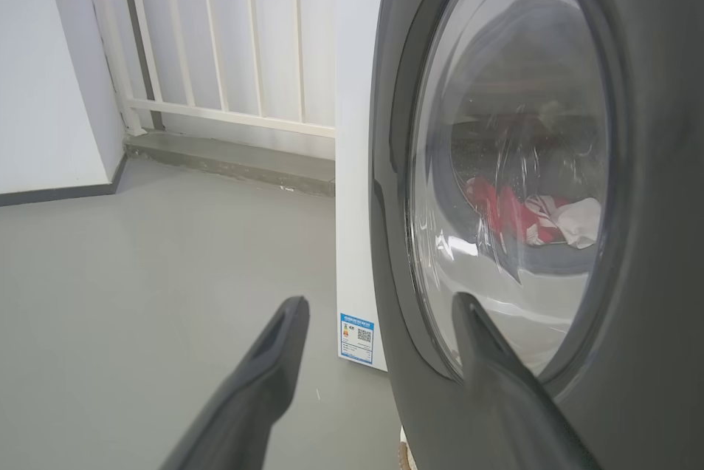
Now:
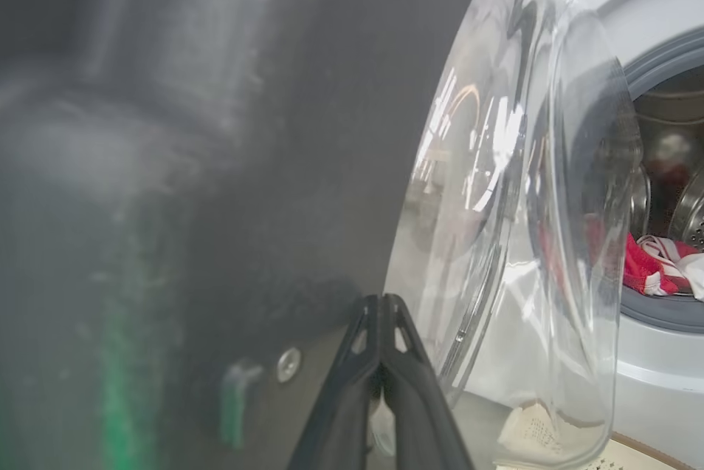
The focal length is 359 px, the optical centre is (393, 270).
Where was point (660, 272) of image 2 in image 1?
[536, 224]
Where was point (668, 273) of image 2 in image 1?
[544, 224]
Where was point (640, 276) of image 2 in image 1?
[522, 229]
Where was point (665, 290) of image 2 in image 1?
[543, 239]
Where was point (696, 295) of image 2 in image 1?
[568, 241]
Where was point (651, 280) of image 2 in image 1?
[531, 232]
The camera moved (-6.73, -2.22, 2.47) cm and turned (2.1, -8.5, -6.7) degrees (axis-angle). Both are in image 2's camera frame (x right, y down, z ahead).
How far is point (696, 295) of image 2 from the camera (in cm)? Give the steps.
Same point in image 1: (568, 241)
Lens distortion: too large to triangulate
Estimated depth ≈ 48.2 cm
